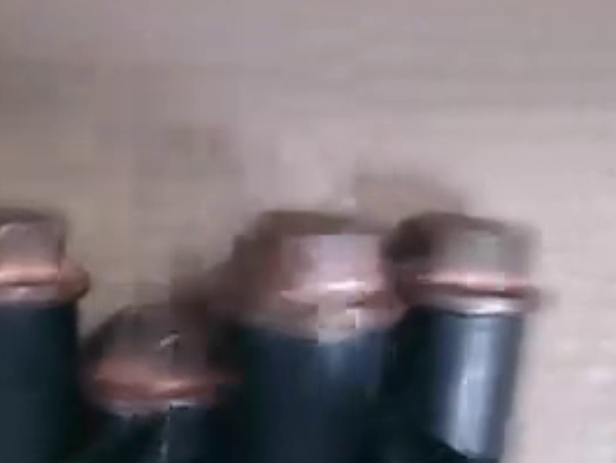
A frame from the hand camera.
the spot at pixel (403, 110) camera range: 0.124m
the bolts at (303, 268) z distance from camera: 0.111m
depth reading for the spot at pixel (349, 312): 0.112m
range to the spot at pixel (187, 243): 0.126m
